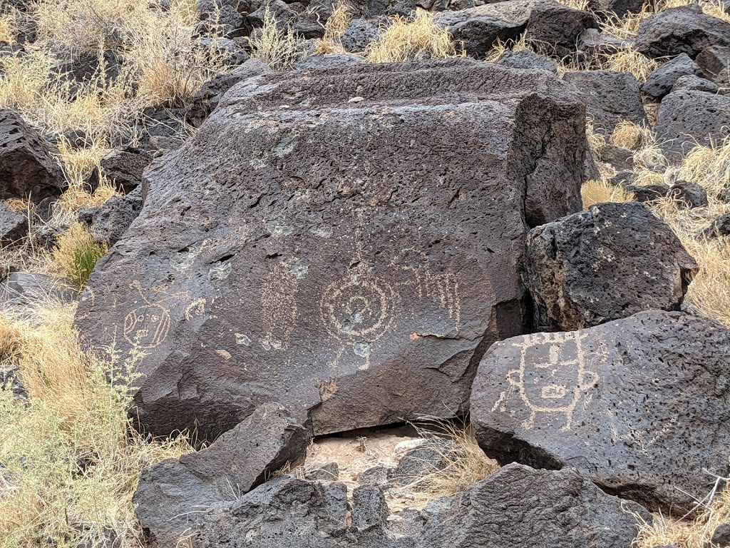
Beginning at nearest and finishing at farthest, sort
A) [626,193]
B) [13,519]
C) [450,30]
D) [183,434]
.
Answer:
[13,519] < [183,434] < [626,193] < [450,30]

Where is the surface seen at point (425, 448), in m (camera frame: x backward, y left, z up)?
(-3.76, -0.25, -0.71)

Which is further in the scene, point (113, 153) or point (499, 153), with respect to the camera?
point (113, 153)

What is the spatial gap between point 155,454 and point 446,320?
135 cm

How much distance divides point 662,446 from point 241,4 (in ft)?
22.7

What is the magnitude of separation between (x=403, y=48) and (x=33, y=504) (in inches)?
205

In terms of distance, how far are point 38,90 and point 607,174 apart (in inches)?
184

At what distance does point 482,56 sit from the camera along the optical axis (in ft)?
25.2

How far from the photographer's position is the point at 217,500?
336cm

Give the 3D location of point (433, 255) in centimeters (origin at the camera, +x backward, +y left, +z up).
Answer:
(-408, -30, 8)

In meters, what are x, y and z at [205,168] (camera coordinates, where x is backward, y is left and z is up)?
(-4.68, 0.81, 0.54)

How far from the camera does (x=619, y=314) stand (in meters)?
3.70

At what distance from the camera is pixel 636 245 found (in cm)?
376

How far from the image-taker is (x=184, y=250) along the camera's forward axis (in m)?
4.38

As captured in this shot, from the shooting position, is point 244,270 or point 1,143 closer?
point 244,270

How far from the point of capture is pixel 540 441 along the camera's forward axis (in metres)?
3.26

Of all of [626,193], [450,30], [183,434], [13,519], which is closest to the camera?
[13,519]

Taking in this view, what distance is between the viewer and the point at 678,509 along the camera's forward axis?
3084mm

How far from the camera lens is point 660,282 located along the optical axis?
12.2ft

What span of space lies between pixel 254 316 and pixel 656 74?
4.64 meters

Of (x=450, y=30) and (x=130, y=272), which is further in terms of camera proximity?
(x=450, y=30)

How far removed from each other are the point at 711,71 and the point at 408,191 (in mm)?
4364

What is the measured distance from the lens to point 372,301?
406 cm
